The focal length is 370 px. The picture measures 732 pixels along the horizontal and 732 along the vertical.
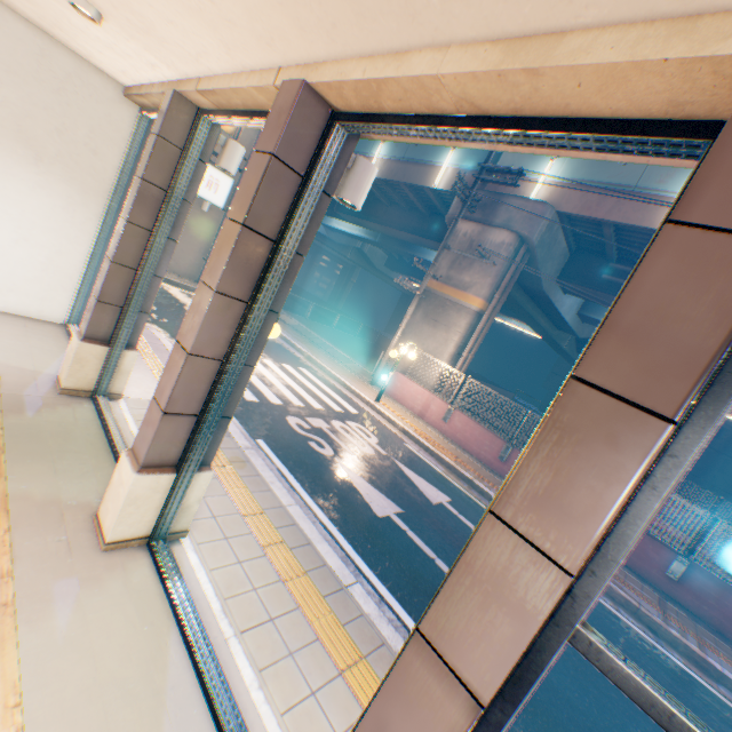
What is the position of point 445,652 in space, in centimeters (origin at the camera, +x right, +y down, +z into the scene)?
(29, 106, 136)

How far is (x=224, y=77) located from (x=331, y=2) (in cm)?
224

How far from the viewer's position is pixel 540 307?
20.0 meters

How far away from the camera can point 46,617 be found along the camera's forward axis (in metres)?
2.63

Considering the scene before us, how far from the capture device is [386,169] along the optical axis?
20172mm

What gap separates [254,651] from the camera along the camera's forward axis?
309 centimetres

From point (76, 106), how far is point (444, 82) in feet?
23.0

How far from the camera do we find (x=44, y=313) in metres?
6.84

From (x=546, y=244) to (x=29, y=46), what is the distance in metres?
15.6

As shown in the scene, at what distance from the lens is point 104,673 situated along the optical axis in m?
2.49

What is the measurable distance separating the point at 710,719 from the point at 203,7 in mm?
10628

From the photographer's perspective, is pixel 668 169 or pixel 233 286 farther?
pixel 668 169

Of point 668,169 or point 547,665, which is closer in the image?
point 547,665

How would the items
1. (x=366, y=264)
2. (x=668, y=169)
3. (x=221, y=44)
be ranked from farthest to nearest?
(x=366, y=264) > (x=668, y=169) > (x=221, y=44)

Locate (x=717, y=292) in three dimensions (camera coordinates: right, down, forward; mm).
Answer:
(1026, -215, 1067)

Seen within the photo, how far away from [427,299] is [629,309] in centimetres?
1536

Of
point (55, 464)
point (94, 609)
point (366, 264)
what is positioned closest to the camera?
point (94, 609)

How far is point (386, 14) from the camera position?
1.92m

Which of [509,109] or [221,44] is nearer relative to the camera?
[509,109]

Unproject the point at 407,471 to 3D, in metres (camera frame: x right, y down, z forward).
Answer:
(1.03, 2.60, 8.99)

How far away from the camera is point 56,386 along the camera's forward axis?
205 inches

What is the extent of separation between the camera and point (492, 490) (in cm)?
1008

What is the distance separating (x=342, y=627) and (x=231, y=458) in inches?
113
